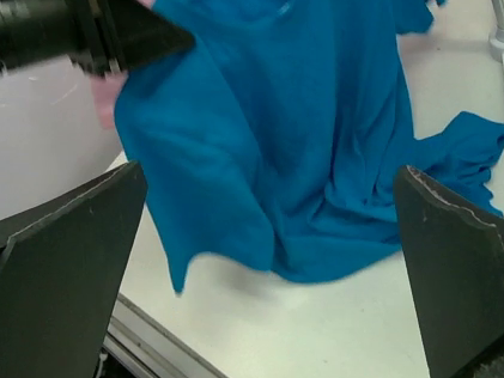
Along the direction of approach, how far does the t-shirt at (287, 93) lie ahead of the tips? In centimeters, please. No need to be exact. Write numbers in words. twenty-six centimetres
